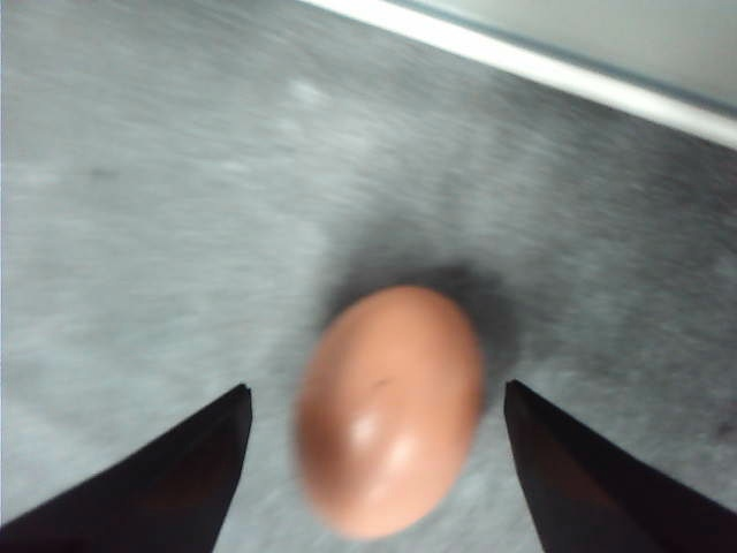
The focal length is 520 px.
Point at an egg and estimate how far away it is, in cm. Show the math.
Location: (387, 411)
Edge pixels: (301, 386), (472, 438)
Size in the image = √((472 − 301)² + (438 − 386)²) = 179 px
Real size ≈ 4.1 cm
Depth = focal length × real size ÷ size in the image = 520 × 4.1 ÷ 179 = 11.9 cm
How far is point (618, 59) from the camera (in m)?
0.112
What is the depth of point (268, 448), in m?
0.150
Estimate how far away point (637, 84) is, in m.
0.109
